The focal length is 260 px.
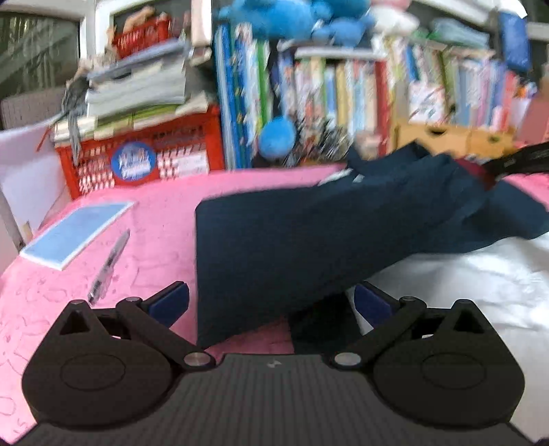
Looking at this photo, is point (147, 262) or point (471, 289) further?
point (147, 262)

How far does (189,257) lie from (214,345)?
117mm

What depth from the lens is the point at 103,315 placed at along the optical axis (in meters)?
0.076

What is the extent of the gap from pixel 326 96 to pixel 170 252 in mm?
422

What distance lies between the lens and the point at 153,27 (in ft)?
1.152

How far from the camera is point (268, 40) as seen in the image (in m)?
0.398

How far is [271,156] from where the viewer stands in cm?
45.1

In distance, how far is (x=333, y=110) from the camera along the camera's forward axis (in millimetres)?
492

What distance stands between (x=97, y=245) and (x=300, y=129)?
41.2 centimetres

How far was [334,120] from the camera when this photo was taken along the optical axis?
1.645ft

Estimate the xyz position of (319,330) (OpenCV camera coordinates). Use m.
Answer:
(0.029, 0.069, 0.153)

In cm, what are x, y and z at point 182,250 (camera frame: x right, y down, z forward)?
(-9.8, 3.0, 26.4)

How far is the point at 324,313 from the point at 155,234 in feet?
0.757

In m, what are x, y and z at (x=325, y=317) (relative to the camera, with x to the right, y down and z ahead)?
(0.034, 0.063, 0.160)

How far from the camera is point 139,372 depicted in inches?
1.90

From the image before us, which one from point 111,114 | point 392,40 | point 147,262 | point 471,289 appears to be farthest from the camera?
point 392,40

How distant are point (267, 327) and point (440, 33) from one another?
2.630ft

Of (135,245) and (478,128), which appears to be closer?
(135,245)

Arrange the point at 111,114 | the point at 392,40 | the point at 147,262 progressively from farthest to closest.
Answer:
the point at 392,40 > the point at 111,114 > the point at 147,262

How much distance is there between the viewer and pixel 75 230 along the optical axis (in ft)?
1.047

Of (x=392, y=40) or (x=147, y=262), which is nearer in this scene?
(x=147, y=262)

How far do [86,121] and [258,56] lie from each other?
342 mm

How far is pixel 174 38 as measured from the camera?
36.6 centimetres
